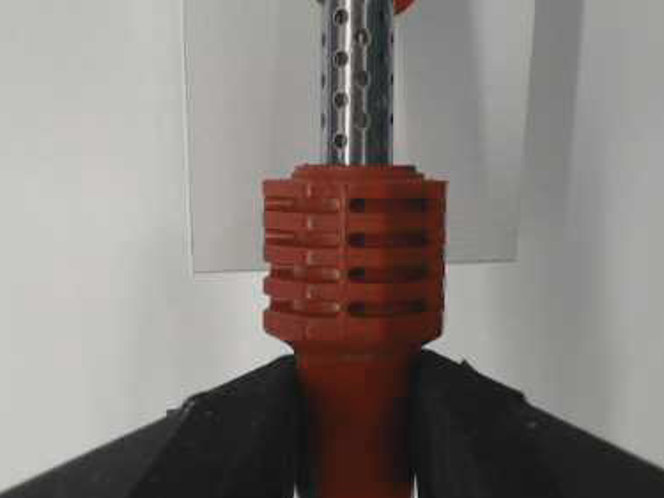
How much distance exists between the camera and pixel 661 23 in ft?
0.712

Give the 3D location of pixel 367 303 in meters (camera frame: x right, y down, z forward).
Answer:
(0.005, 0.007, 0.148)

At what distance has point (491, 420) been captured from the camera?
0.115 meters

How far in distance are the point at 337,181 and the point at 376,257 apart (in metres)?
0.011

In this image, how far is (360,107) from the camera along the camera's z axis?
0.503ft

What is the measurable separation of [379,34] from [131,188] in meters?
0.079

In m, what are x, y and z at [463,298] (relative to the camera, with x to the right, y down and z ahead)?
(0.026, 0.010, 0.232)

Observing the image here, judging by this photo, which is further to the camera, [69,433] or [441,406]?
[69,433]

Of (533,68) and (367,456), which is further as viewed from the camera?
(533,68)

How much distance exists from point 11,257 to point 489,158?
93 mm

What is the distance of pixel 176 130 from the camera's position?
215mm

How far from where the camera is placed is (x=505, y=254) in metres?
0.194

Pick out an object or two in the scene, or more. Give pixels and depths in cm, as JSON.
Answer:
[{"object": "soldering iron", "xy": [356, 259], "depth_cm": 14.6}]

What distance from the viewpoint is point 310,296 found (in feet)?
0.486

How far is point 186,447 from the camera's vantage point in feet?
0.348

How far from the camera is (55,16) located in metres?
0.206
